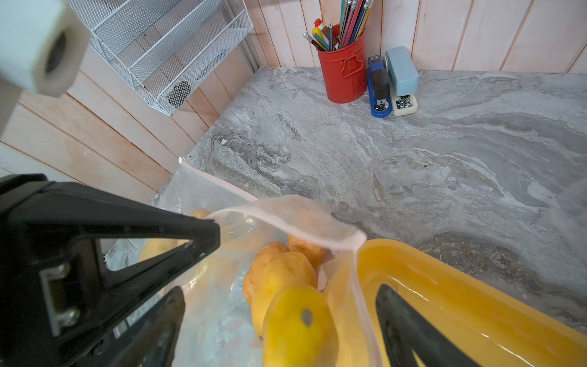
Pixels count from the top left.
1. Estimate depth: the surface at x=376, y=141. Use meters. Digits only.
0.39
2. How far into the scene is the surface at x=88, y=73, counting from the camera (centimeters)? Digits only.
46
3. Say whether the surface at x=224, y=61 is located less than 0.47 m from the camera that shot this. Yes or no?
No
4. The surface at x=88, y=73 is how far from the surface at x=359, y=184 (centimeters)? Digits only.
62
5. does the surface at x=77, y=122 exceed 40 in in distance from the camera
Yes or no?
No
